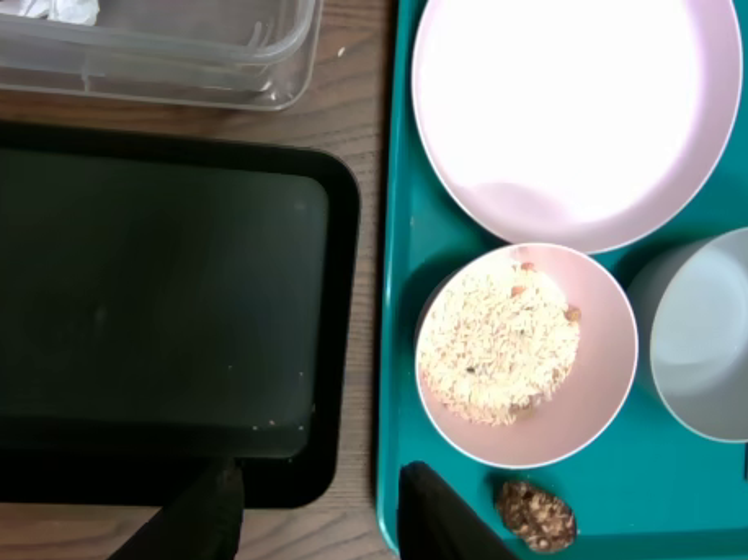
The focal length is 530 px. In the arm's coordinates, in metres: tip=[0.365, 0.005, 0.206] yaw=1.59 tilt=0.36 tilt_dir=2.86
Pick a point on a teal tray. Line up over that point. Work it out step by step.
Teal tray: pixel (394, 407)
Spot straight below the gripper: (279, 312)
Gap right in the picture ≈ 0.068 m
Gap up in the picture ≈ -0.057 m
Picture right, in the arm's axes = (cos(yaw), sin(yaw)) = (cos(1.59), sin(1.59)) = (-0.019, 1.000)
Picture up, in the arm's axes = (-sin(yaw), cos(yaw)) = (-1.000, -0.019)
Move = gap right × picture right + gap up × picture up = 0.068 × (-0.019, 1.000) + (-0.057) × (-1.000, -0.019) = (0.056, 0.069) m
Goal = tip + move = (0.365, 0.005) + (0.056, 0.069) = (0.421, 0.074) m
Distance to move = √(0.056² + 0.069²) = 0.089 m
Lined up before moving (within 0.02 m)? 0.089 ≥ 0.02, so no
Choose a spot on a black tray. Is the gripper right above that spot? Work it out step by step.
Black tray: pixel (92, 280)
Spot straight below the gripper: (279, 312)
Gap right in the picture ≈ -0.102 m
Gap up in the picture ≈ 0.018 m
Picture right, in the arm's axes = (cos(yaw), sin(yaw)) = (cos(1.59), sin(1.59)) = (-0.019, 1.000)
Picture up, in the arm's axes = (-sin(yaw), cos(yaw)) = (-1.000, -0.019)
Move = gap right × picture right + gap up × picture up = -0.102 × (-0.019, 1.000) + 0.018 × (-1.000, -0.019) = (-0.016, -0.102) m
Goal = tip + move = (0.365, 0.005) + (-0.016, -0.102) = (0.349, -0.097) m
Distance to move = √((-0.016)² + (-0.102)²) = 0.103 m
Lined up (within 0.02 m)? 0.103 ≥ 0.02, so no
